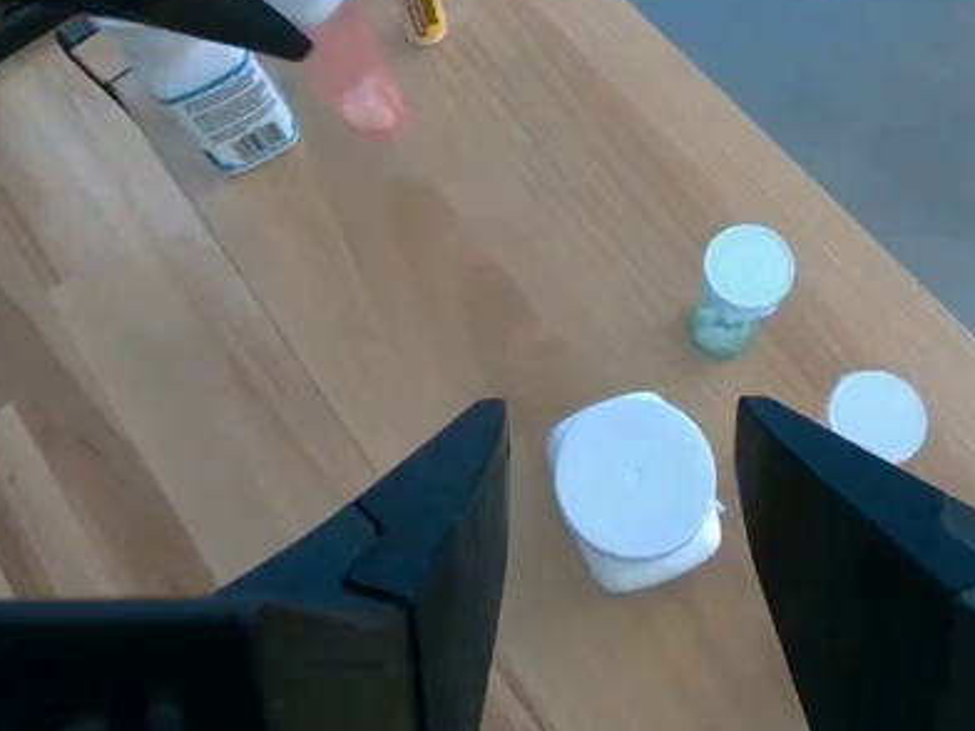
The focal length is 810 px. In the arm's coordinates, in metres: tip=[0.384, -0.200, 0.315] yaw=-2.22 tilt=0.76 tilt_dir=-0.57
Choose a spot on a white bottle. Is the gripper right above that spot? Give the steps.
White bottle: pixel (635, 491)
Spot straight below the gripper: (631, 518)
Error right in the image ≈ 0.001 m
Error up in the image ≈ 0.006 m
Image right, in the arm's axes = (cos(yaw), sin(yaw)) = (cos(-2.22), sin(-2.22)) = (-0.605, -0.797)
Image up, in the arm's axes = (-sin(yaw), cos(yaw)) = (0.797, -0.605)
Move = error right × image right + error up × image up = 0.001 × (-0.605, -0.797) + 0.006 × (0.797, -0.605) = (0.004, -0.004) m
Target = tip + move = (0.384, -0.200) + (0.004, -0.004) = (0.388, -0.204) m
Distance to move = √(0.004² + (-0.004)²) = 0.006 m
Lined up (within 0.02 m)? 0.006 < 0.02, so yes
